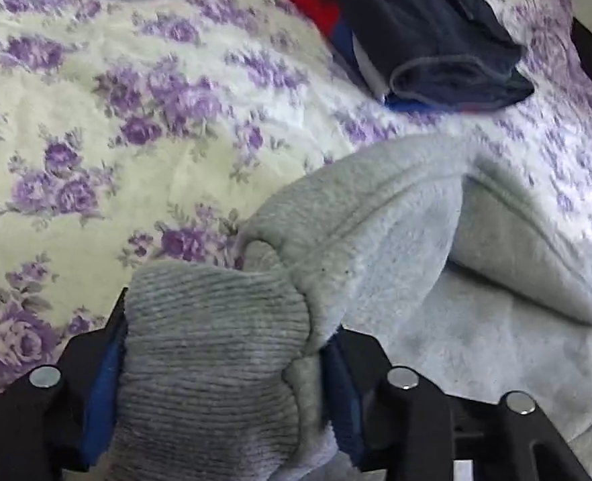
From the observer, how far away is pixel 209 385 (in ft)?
0.303

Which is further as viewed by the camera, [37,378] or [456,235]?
[456,235]

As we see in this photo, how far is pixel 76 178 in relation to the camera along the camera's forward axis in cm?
17.1

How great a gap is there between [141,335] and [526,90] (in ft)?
1.577

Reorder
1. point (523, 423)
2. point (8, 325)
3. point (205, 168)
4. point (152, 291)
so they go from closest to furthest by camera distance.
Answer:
point (523, 423) → point (152, 291) → point (8, 325) → point (205, 168)

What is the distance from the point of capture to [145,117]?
20.3 cm

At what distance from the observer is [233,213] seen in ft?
0.638

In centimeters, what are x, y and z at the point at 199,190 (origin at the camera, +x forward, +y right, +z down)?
(19.4, -4.6, -2.4)

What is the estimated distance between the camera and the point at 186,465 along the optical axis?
8.5 cm

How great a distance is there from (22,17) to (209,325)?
265 mm

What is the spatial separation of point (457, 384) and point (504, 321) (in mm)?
73

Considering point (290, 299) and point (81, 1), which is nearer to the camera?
point (290, 299)

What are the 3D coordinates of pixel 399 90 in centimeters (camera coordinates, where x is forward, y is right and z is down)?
(31.6, 8.8, -12.0)

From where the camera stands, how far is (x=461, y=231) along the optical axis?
0.726ft

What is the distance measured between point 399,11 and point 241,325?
1.074 ft

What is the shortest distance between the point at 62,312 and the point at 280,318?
0.299 feet

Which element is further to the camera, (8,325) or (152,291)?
(8,325)

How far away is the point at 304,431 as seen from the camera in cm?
9.4

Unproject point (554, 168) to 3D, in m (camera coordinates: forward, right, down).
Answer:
(0.451, 0.337, -0.080)

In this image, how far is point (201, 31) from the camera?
0.872 ft

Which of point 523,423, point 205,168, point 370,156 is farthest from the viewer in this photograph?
point 205,168

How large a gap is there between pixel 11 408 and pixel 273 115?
0.221 meters

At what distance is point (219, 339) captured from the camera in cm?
9.8
